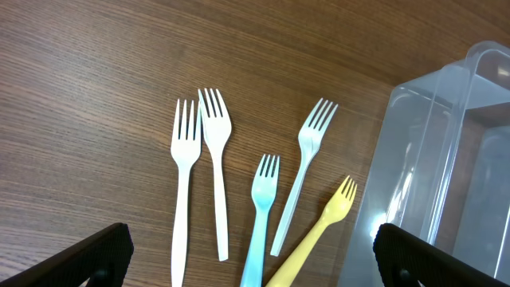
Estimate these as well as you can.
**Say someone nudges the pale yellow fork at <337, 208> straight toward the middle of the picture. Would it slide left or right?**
left

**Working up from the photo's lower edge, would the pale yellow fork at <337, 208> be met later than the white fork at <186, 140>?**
no

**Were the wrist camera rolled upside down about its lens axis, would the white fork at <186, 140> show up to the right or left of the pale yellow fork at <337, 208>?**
right

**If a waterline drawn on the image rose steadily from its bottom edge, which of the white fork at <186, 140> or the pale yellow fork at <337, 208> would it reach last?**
the white fork

